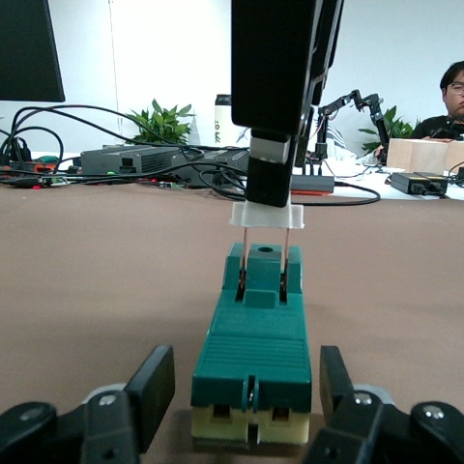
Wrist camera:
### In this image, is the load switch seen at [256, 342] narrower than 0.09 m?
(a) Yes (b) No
(a)

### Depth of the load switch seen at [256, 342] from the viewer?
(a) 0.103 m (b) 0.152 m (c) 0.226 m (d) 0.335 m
(b)

